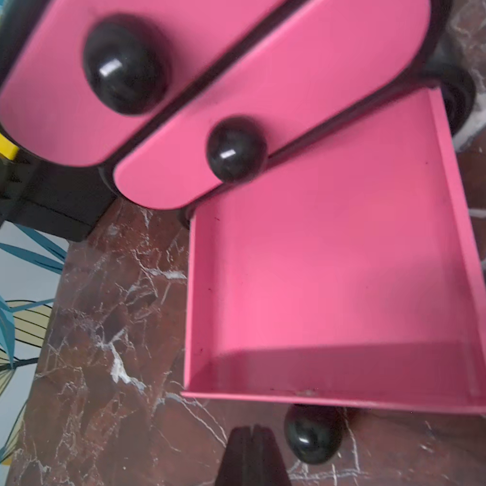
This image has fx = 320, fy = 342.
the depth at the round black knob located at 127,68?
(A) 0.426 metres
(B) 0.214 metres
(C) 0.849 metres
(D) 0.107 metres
D
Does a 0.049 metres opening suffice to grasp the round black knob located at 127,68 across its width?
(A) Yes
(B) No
A
